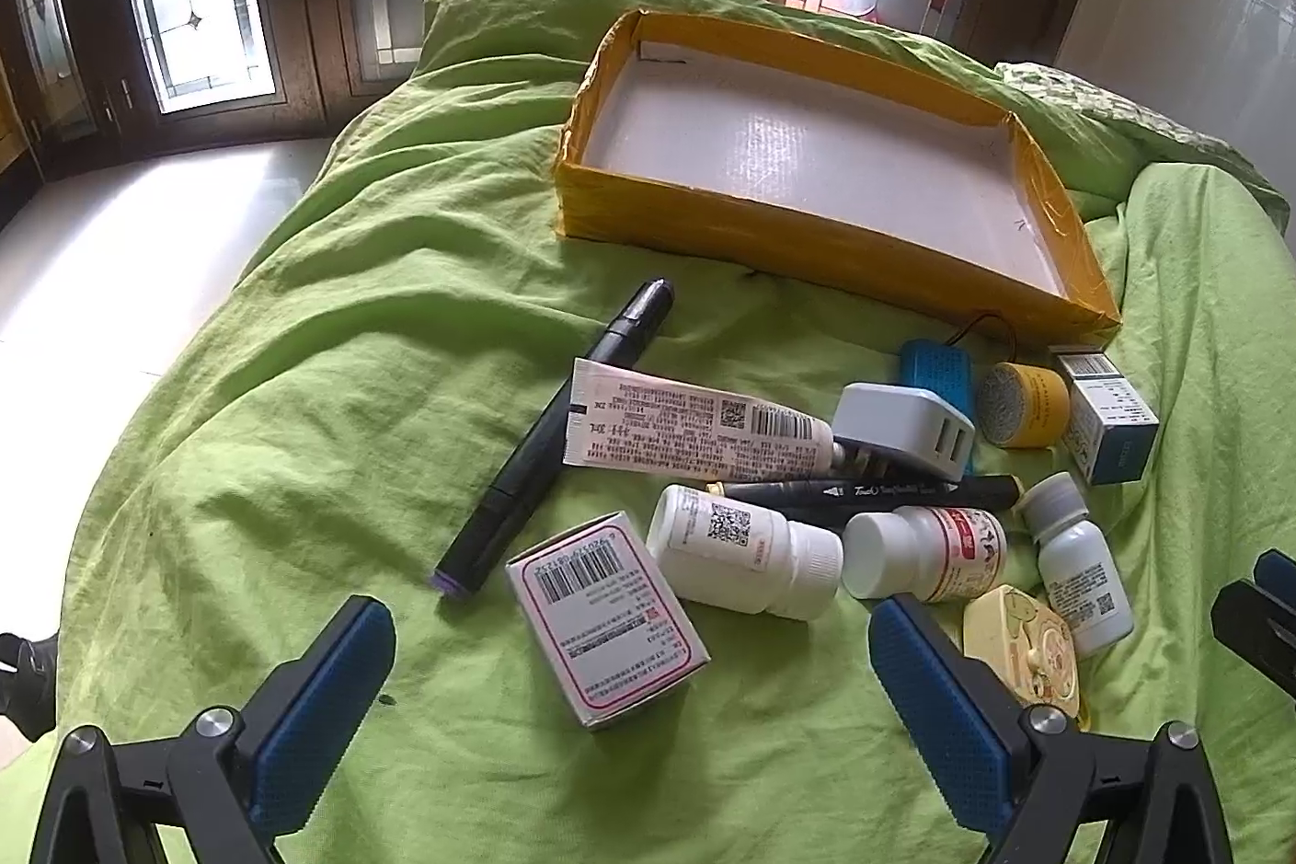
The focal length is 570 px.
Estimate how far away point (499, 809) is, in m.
0.126
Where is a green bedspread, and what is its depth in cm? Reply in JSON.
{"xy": [748, 851], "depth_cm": 12.8}
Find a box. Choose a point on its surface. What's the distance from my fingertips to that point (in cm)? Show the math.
Where the fingertips would meet: at (630, 585), depth ≈ 13.1 cm
Box: at (614, 635), depth ≈ 12.7 cm
Forward = object depth - fingertip depth = 12.7 - 13.1 = -0.4 cm
Right of the fingertips ≈ -0.4 cm
Down from the fingertips ≈ 1.2 cm
Straight-line distance = √(forward² + right² + down²) = √((-0.4)² + (-0.4)² + 1.2²) = 1.3 cm
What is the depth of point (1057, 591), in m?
0.179
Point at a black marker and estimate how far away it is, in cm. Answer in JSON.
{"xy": [533, 465], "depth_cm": 18.0}
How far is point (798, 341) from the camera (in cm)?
23.4
